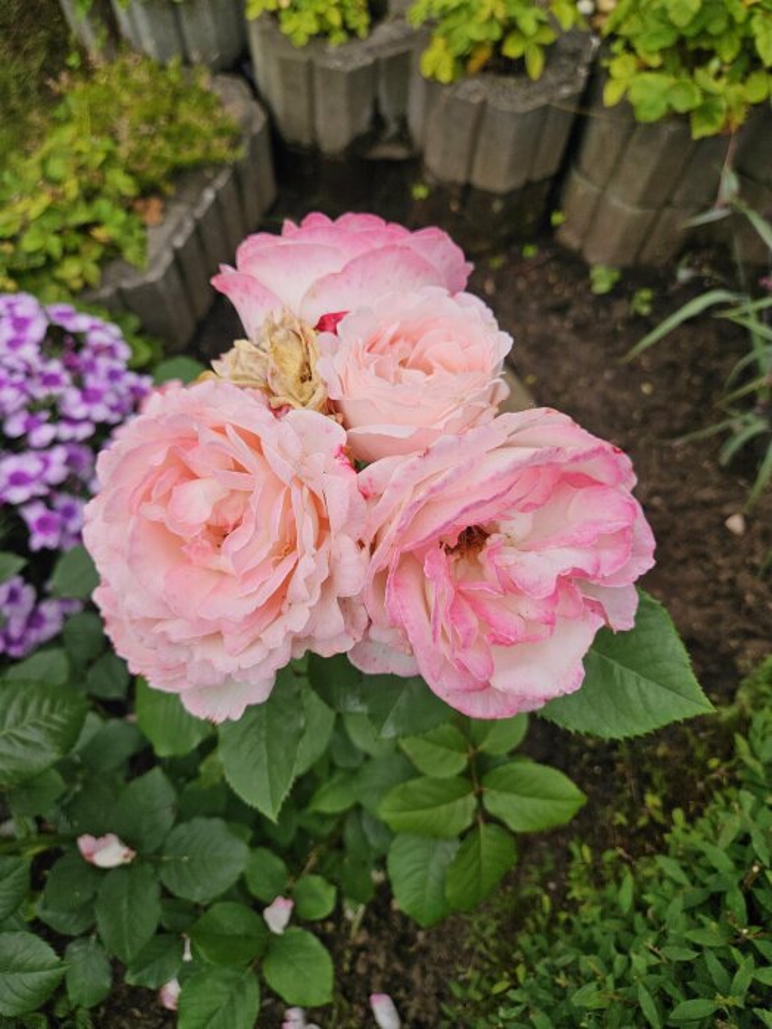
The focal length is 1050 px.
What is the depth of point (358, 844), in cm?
54.4
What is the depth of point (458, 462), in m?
0.289
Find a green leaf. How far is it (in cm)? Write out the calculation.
Location: (633, 681)
Endpoints: (563, 728), (683, 646)
Span in pixels = √((683 - 563)² + (728 - 646)²) = 145 px
Real span ≈ 5.0 cm
Distance = focal length · real span / span in pixels = 1050 · 5.0 / 145 = 36.2 cm
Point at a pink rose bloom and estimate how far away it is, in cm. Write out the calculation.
Location: (225, 543)
Endpoints: (225, 384), (225, 716)
Span in pixels = 716 - 384 = 332 px
Real span ≈ 9.7 cm
Distance = focal length · real span / span in pixels = 1050 · 9.7 / 332 = 30.7 cm
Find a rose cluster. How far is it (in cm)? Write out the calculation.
Location: (362, 493)
Endpoints: (106, 453), (653, 541)
Span in pixels = √((653 - 106)² + (541 - 453)²) = 554 px
Real span ≈ 16.2 cm
Distance = focal length · real span / span in pixels = 1050 · 16.2 / 554 = 30.7 cm
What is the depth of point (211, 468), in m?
0.307
